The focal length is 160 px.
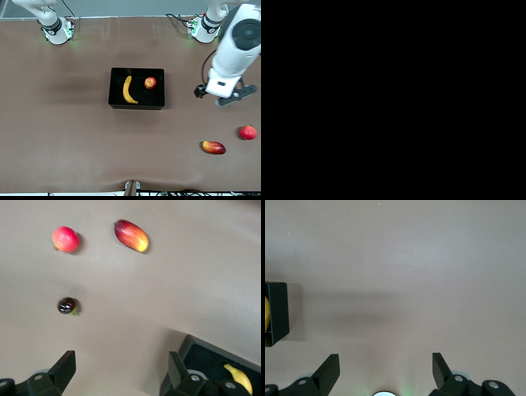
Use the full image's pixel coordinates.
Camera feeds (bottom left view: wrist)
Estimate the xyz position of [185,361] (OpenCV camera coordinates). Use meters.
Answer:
(0.180, 0.206, 0.525)

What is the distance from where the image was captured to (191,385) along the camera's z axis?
97mm

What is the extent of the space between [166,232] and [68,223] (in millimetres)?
340

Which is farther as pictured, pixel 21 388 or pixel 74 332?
pixel 74 332

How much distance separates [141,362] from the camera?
0.56 m

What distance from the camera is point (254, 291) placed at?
470mm

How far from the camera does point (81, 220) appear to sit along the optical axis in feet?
1.79

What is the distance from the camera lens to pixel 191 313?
510 millimetres

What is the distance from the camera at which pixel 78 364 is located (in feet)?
1.97

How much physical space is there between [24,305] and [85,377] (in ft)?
1.21

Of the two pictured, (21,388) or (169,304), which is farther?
(169,304)

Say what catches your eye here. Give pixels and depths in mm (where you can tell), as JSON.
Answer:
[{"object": "small dark fruit", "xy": [66, 305], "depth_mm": 530}, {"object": "box", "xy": [215, 353]}]

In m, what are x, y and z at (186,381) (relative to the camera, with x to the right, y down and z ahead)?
(0.035, 0.053, 0.102)

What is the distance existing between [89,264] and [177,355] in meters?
0.49

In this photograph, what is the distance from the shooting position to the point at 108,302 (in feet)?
1.82

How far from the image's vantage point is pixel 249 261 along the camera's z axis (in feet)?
1.53

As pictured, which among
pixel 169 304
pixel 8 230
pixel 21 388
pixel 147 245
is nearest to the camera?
pixel 21 388

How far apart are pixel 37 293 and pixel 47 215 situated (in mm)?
289
